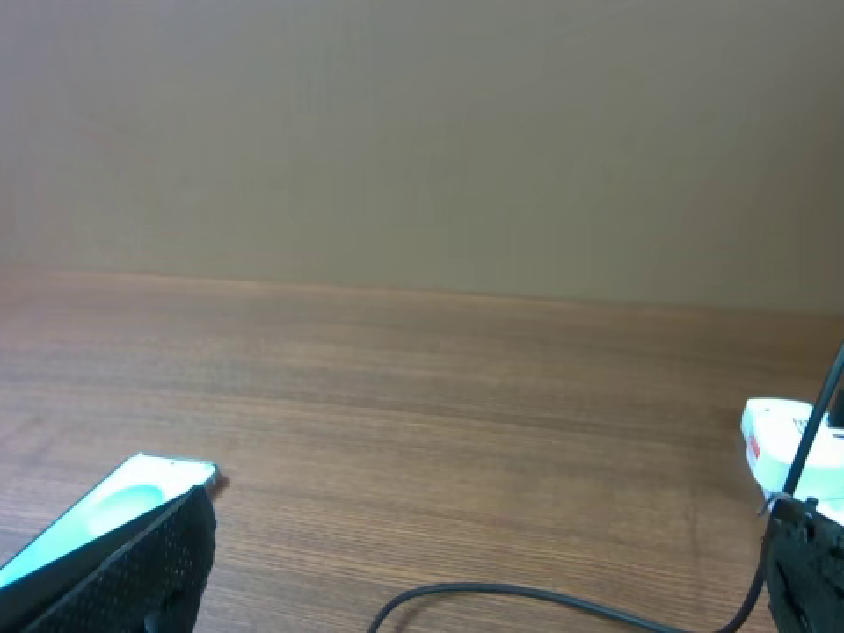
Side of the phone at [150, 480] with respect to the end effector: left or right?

left

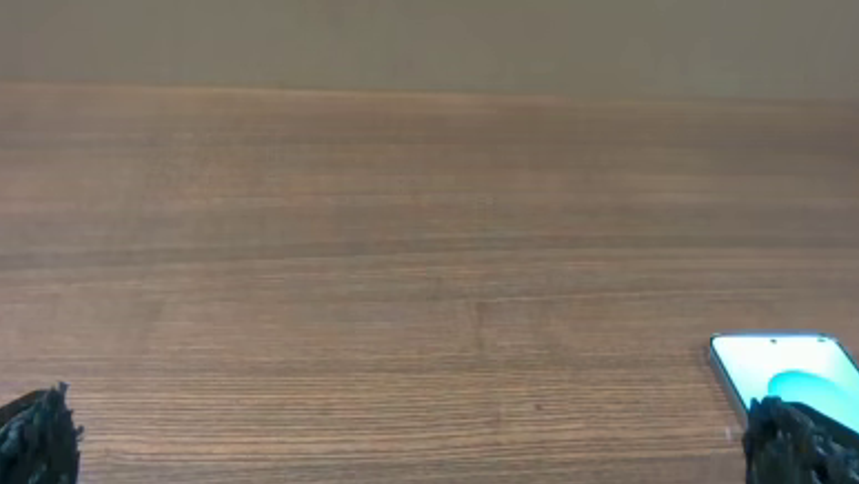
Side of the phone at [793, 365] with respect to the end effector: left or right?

right

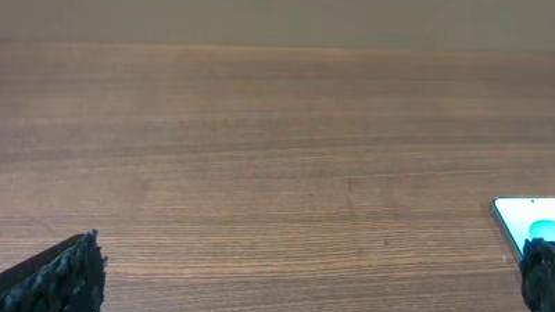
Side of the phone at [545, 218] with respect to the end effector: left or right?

right

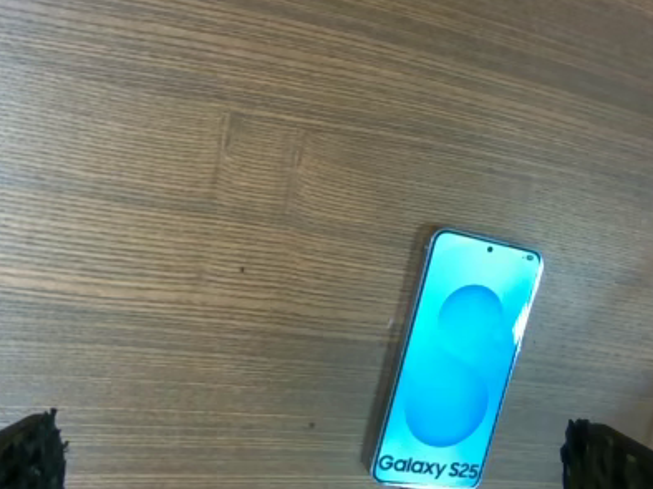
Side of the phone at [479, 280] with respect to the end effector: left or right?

right

